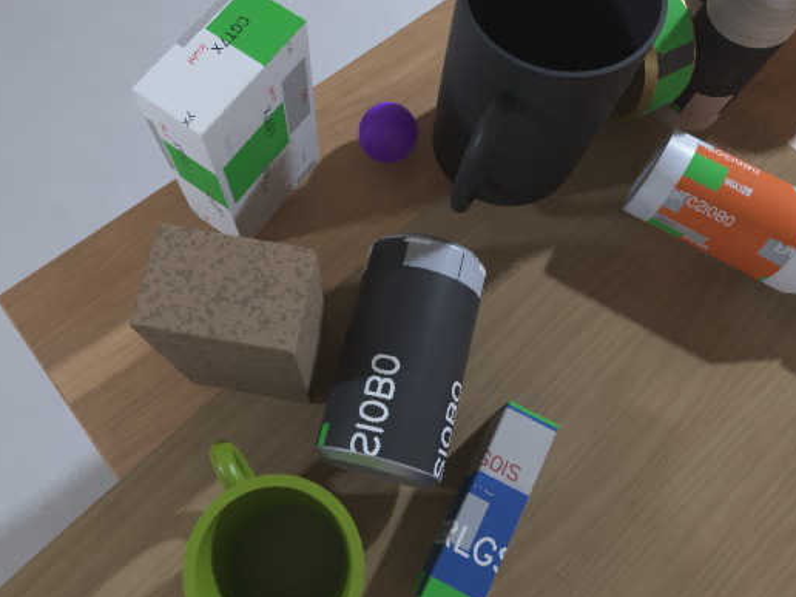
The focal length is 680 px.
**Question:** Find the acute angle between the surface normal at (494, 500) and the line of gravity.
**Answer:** 0 deg

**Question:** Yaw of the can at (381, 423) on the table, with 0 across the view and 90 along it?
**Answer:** 76 deg

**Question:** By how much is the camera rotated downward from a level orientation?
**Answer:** 71 deg

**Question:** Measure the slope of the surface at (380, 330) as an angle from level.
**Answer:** 27 deg

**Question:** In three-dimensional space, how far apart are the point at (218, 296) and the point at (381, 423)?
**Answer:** 9.8cm

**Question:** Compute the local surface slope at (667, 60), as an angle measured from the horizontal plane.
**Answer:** 50 deg

